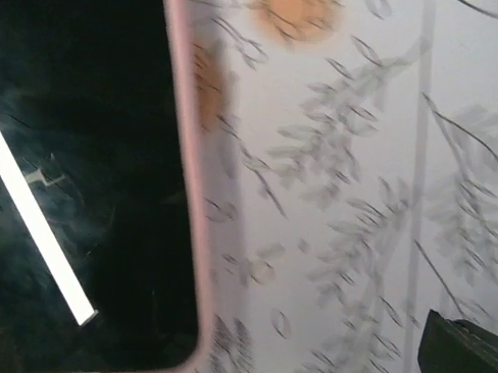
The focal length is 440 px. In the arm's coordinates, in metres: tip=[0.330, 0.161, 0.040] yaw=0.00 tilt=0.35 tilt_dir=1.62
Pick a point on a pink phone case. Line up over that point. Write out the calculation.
Pink phone case: pixel (51, 149)
Where the gripper would land: (232, 299)
Offset right in the picture ≈ -0.047 m
Offset up in the picture ≈ 0.045 m
Picture right, in the arm's axes = (cos(yaw), sin(yaw)) = (cos(0.00), sin(0.00)) = (1.000, 0.000)
Picture up, in the arm's axes = (-sin(yaw), cos(yaw)) = (0.000, 1.000)
Move = offset right × picture right + offset up × picture up = -0.047 × (1.000, 0.000) + 0.045 × (0.000, 1.000) = (-0.047, 0.045) m
Target = tip + move = (0.330, 0.161) + (-0.047, 0.045) = (0.283, 0.206) m
Length of the move = √((-0.047)² + 0.045²) = 0.065 m
Already lined up (within 0.02 m)? 0.065 ≥ 0.02, so no
